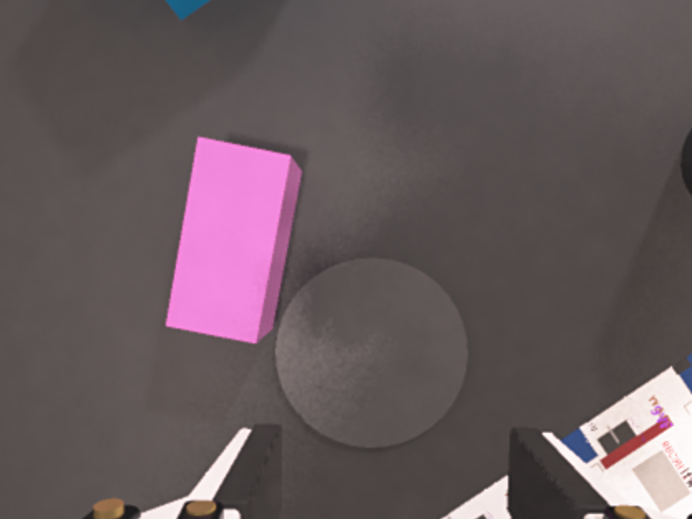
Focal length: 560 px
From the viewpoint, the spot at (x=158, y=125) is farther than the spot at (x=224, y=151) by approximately 4.6 centimetres.
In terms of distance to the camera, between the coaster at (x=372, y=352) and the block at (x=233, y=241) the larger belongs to the coaster.
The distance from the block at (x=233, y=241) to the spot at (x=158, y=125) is 8.6 centimetres.
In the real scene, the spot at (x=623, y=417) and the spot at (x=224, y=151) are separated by 23.1 centimetres, point to point.
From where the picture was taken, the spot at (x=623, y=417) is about 27.8 centimetres away.
